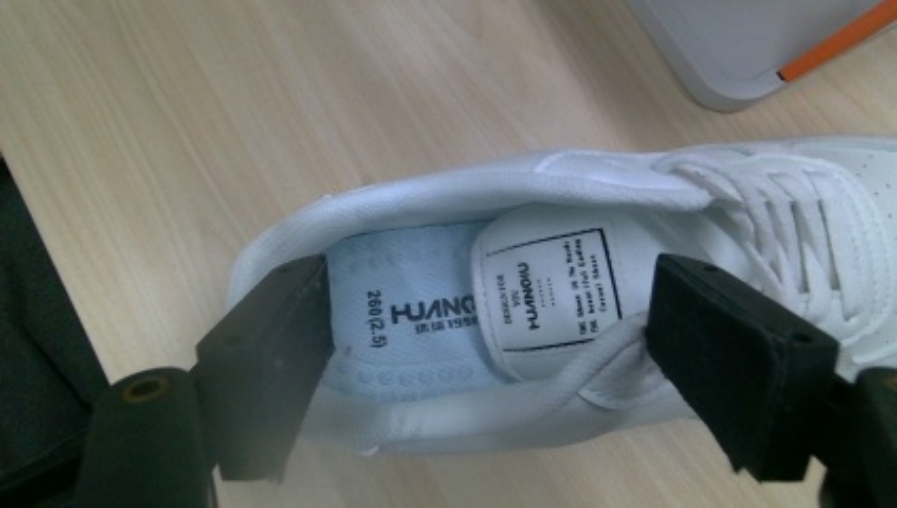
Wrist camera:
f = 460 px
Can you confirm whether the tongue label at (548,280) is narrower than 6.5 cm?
yes
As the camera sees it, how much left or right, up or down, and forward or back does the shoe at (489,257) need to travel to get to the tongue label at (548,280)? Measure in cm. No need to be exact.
right by 2 cm / down by 1 cm / back by 1 cm
